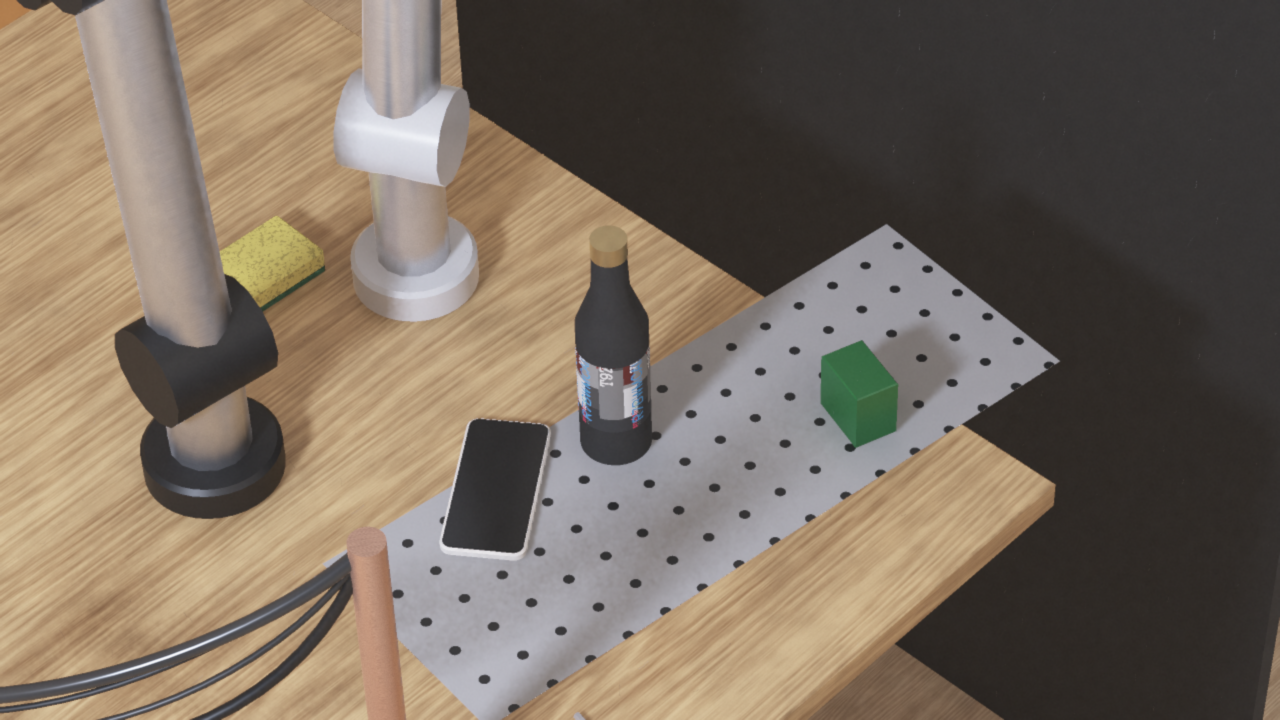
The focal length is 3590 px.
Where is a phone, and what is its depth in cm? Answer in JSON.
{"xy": [495, 489], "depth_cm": 292.8}
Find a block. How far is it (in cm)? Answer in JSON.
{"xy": [859, 393], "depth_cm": 292.5}
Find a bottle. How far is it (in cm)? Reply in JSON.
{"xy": [612, 357], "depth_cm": 286.3}
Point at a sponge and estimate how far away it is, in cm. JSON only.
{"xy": [272, 261], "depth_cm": 309.4}
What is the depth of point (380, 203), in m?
3.013
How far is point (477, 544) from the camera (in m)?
2.887
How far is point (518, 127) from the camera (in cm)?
394.0
